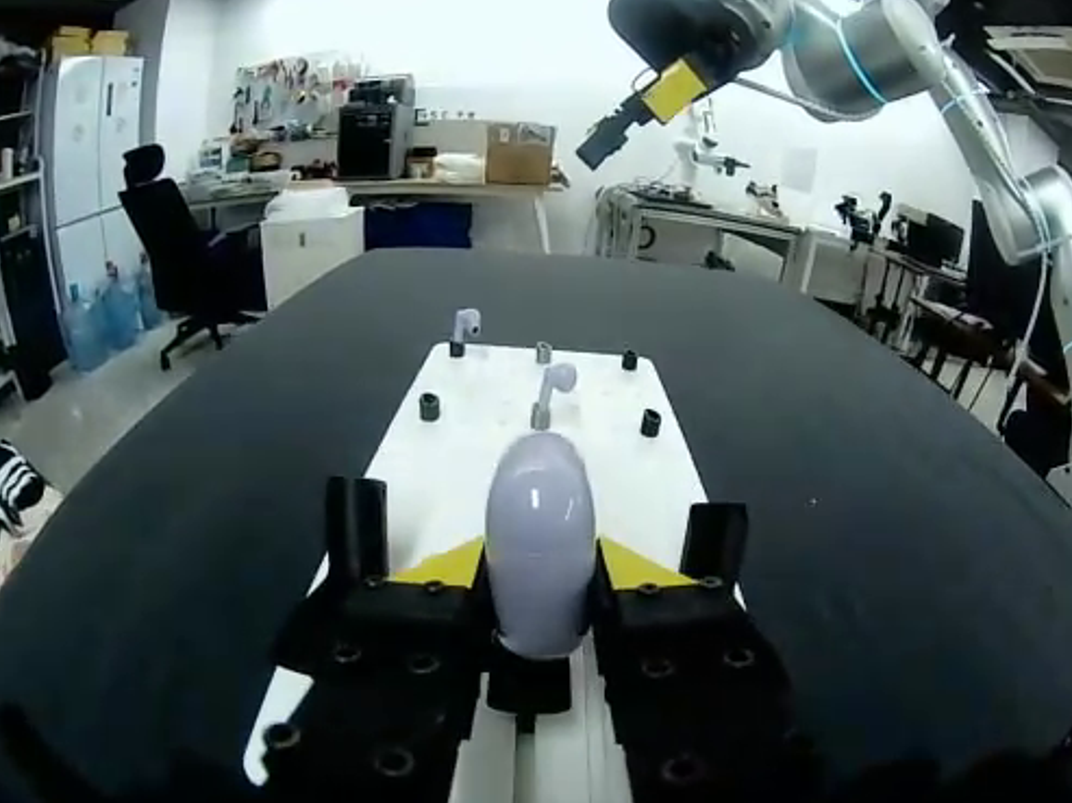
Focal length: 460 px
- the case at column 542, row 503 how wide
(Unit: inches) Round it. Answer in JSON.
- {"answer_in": 1}
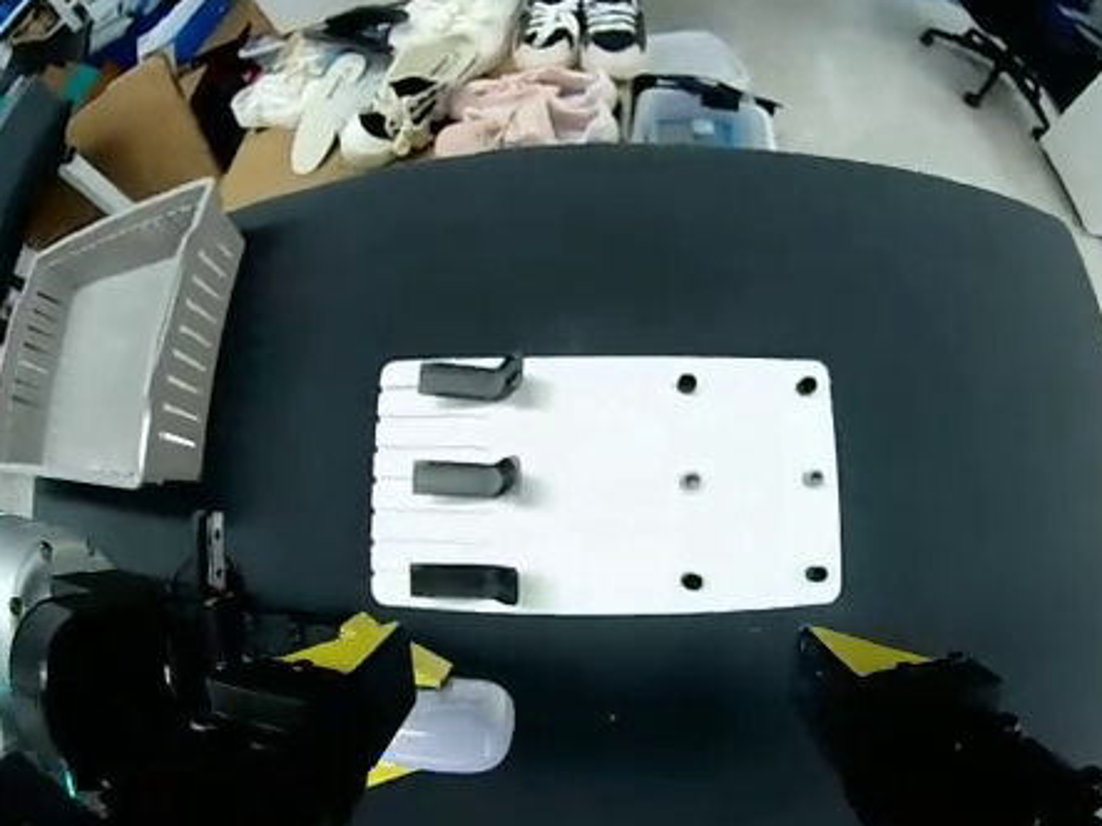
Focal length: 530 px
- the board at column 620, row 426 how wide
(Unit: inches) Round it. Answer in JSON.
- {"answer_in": 6}
